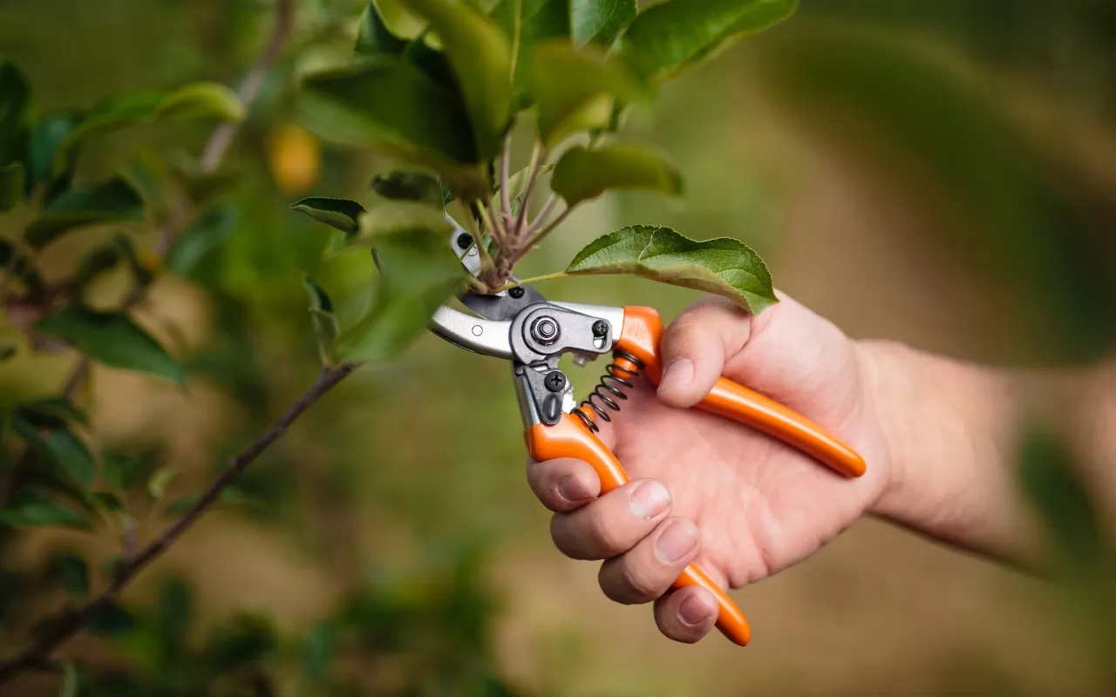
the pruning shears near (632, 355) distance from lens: 43.3 cm.
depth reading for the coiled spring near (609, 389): 42.4 cm.
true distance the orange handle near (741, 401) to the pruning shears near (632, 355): 4.9 cm.
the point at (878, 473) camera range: 50.7 cm.
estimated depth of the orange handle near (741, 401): 43.7 cm.
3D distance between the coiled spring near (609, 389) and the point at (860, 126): 25.5 cm.
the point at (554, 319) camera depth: 40.4 cm.
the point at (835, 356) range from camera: 49.4 cm.
